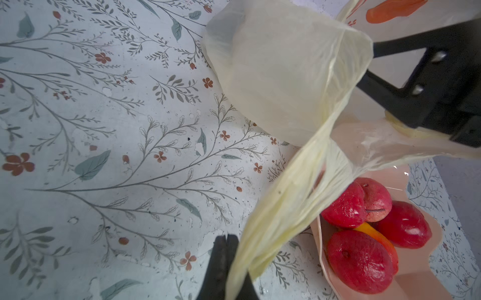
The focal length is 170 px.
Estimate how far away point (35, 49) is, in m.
0.17
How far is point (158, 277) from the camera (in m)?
0.15
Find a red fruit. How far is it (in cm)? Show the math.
Location: (359, 260)
Edges: (344, 283), (375, 240)
Span in pixels = √((375 - 344)² + (283 - 240)²) = 53 px
Physical span ≈ 5.7 cm
Distance from the camera = focal length · physical span / span in pixels = 170 · 5.7 / 53 = 18.3 cm
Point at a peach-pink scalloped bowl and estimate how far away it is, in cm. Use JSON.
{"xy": [416, 284], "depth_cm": 22.4}
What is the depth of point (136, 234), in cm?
15.8
